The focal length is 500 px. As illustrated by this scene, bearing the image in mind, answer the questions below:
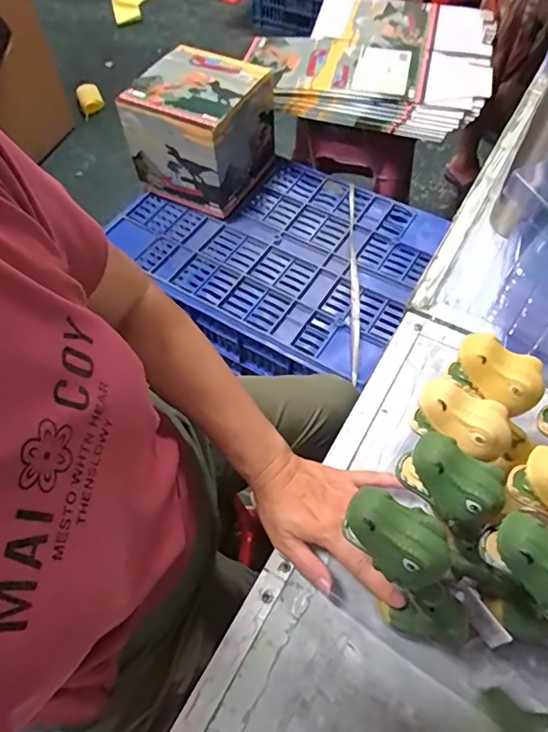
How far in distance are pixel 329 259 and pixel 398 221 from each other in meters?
0.183

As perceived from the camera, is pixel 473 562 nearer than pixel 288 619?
Yes

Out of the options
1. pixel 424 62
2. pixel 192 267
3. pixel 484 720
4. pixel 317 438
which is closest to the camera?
pixel 484 720

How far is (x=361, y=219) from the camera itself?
42.15 inches

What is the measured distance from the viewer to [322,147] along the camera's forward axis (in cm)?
118.6

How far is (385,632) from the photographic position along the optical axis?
1.495 feet

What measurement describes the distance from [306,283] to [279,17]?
1814 millimetres

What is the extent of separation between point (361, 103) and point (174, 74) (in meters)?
0.381

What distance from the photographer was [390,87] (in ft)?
3.532

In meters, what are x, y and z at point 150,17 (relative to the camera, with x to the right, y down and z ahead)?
(-0.529, -1.499, 2.165)

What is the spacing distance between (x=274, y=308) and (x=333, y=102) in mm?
465

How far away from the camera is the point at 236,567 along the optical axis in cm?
60.4

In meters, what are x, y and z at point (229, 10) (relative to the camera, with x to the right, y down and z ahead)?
(-0.204, -1.624, 2.301)

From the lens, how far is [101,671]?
0.426 metres

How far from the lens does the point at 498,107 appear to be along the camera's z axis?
4.494 feet

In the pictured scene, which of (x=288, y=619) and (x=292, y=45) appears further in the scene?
(x=292, y=45)

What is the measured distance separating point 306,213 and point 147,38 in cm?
165.2

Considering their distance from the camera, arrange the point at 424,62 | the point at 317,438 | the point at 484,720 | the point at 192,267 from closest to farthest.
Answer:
the point at 484,720 → the point at 317,438 → the point at 192,267 → the point at 424,62

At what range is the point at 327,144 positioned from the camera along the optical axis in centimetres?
117.2

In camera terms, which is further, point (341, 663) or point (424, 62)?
point (424, 62)

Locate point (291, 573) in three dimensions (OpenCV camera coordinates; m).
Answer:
(0.017, 0.198, 0.483)

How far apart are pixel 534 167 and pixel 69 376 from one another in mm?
563

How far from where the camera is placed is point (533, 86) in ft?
2.922
